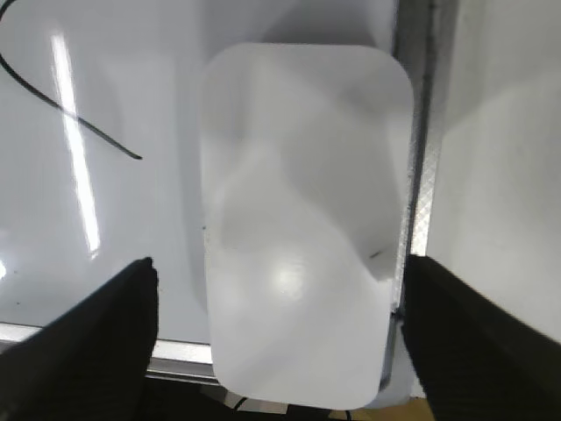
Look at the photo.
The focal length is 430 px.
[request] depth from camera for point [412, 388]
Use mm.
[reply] 183
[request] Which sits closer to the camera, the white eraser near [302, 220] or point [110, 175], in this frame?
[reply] white eraser near [302, 220]
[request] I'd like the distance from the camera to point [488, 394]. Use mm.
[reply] 76
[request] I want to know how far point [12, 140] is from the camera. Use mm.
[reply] 172
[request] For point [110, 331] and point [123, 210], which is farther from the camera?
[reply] point [123, 210]
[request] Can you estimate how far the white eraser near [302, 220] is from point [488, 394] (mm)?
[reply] 69
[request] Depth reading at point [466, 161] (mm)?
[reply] 160
